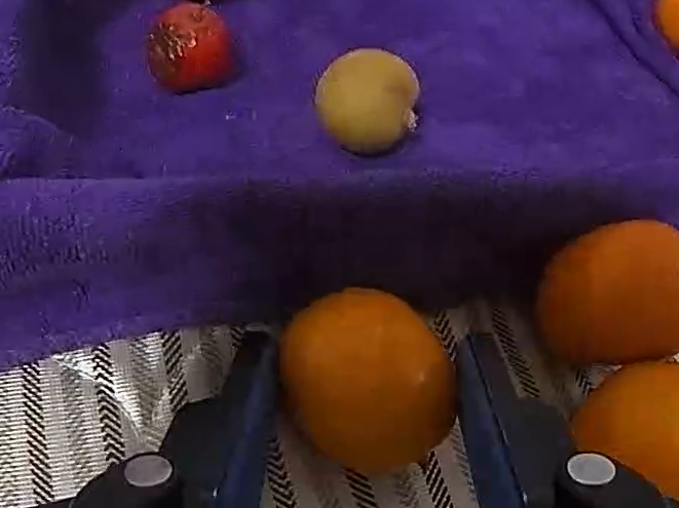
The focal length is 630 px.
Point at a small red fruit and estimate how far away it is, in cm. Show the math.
Position in the image: (191, 49)
Edges: (147, 57), (230, 36)
Size in pixels = √((230 - 147)² + (57 - 36)²) = 86 px
True size ≈ 2.3 cm
Distance = focal length × true size / size in pixels = 630 × 2.3 / 86 = 16.8 cm
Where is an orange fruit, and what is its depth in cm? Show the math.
Position in the image: (368, 383)
Edges: (299, 425), (435, 337)
Size in pixels = √((435 - 299)² + (425 - 337)²) = 162 px
True size ≈ 3.0 cm
Distance = focal length × true size / size in pixels = 630 × 3.0 / 162 = 11.7 cm
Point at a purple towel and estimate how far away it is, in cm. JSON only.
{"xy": [77, 206], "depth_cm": 10.1}
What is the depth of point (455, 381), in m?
0.116
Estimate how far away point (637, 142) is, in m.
0.209
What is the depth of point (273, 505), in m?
0.112
